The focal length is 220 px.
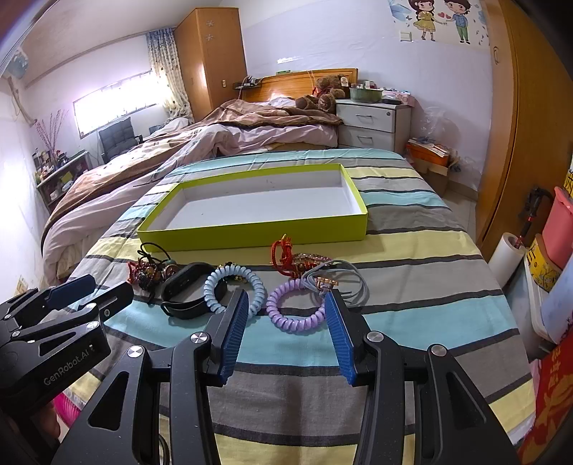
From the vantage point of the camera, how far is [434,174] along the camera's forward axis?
3.816ft

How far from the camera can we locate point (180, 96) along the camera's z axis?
2205 millimetres

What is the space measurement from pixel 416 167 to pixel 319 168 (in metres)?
1.27

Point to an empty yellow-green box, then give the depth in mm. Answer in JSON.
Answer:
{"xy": [250, 234], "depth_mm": 232}

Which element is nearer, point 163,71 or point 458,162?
point 458,162

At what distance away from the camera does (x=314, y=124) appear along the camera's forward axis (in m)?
1.18

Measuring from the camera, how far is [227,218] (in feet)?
0.96

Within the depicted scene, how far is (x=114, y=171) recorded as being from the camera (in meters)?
1.02

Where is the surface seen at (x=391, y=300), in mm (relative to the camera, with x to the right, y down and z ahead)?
(91, 52, 167)

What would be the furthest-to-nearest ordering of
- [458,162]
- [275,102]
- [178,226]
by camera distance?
[275,102] → [458,162] → [178,226]

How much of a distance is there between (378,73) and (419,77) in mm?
340

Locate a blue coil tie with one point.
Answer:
[235, 288]

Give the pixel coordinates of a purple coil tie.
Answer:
(295, 309)

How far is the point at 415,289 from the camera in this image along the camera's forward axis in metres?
0.17

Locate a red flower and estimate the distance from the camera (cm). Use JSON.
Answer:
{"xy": [147, 271], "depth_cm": 20.2}

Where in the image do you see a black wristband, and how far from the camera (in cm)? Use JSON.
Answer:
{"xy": [186, 293], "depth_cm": 19.9}

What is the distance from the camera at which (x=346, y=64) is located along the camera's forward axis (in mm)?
1347

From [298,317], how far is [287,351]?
0.03 m

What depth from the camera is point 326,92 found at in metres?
1.28

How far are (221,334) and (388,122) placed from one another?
1322 millimetres

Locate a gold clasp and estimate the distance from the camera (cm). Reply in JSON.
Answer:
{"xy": [330, 283], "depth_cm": 16.8}

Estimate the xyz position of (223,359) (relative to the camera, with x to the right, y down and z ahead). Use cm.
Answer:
(-2.3, 4.4, 7.0)

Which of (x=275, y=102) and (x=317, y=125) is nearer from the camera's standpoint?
(x=317, y=125)
